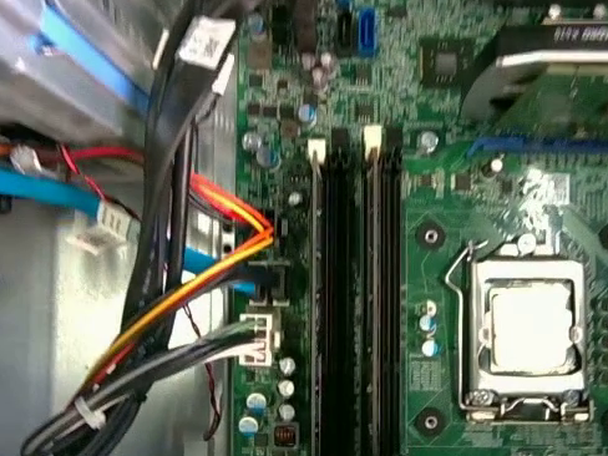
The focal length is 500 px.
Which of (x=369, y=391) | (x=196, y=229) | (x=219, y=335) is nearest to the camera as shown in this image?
(x=219, y=335)

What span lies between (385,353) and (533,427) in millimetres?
68

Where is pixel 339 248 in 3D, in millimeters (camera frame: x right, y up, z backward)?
(14, -8, -193)

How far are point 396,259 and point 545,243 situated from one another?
6.1 centimetres

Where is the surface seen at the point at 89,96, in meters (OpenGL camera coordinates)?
(-0.054, 0.033, -0.130)

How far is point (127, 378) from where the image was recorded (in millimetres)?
148

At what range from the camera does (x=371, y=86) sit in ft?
0.673

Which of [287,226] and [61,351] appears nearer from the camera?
[287,226]

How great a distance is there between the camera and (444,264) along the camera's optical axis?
197 millimetres

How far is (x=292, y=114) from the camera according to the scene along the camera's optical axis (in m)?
0.207

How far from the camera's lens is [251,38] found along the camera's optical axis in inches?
8.29

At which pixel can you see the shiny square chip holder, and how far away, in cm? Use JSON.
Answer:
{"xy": [532, 330], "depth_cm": 18.6}

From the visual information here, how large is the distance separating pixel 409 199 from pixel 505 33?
0.077 metres

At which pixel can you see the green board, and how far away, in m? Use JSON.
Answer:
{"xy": [558, 105], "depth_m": 0.153}

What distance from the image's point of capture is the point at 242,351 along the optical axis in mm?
168

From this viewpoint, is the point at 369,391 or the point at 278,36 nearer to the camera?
the point at 369,391

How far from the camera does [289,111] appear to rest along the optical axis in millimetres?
207

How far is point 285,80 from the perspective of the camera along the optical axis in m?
0.208

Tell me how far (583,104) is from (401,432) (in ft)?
0.447
